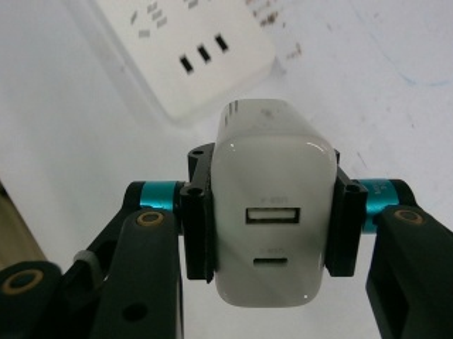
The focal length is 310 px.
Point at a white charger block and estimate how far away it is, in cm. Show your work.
Pixel: (273, 233)
Opposite edges: (214, 203), (331, 203)
Span in the image = 331 - 214 = 117 px
Physical span: about 3.2 cm
Depth = focal length * physical span / span in the image = 310 * 3.2 / 117 = 8.5 cm
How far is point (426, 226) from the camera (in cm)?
7.0
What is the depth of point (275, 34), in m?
0.239
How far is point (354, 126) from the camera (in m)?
0.235
